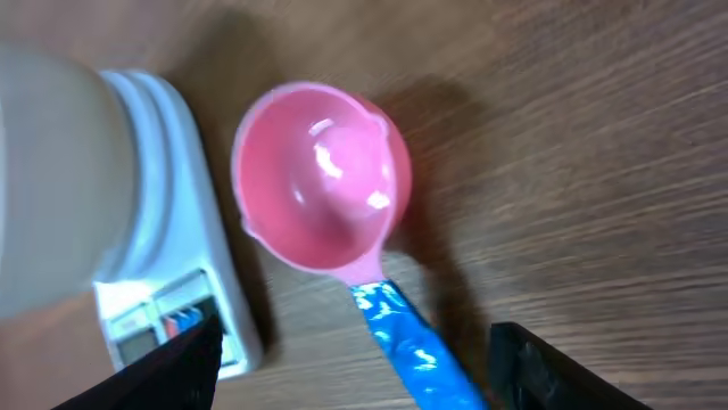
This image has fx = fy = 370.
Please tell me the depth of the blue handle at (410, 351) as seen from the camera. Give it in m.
0.135 m
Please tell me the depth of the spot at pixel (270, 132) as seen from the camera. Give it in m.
0.153 m
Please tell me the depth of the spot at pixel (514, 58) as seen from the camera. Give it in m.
0.135 m
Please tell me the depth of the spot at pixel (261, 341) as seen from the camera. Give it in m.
0.213 m
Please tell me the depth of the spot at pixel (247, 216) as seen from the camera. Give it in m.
0.157 m
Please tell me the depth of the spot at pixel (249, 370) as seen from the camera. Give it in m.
0.199 m
